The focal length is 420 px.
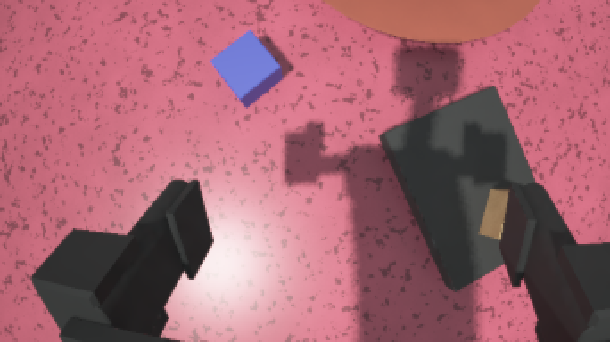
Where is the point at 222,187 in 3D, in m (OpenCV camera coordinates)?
(-0.053, 0.011, 0.264)

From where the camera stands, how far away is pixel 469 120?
0.245m

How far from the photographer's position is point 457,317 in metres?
0.261

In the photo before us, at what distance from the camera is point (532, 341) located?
26.1 centimetres

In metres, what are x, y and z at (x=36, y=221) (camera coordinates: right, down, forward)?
(-0.198, 0.038, 0.262)

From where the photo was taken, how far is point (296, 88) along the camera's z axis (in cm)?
26.6

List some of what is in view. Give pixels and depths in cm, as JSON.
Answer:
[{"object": "box", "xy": [457, 179], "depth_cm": 24.4}, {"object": "cube", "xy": [248, 68], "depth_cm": 23.6}]

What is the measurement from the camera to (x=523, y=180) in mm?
244

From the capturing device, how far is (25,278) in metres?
0.260

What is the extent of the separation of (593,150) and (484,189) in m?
0.115

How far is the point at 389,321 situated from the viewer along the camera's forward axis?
0.857 ft

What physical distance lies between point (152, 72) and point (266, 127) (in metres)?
0.089

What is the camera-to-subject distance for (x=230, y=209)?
0.863 ft
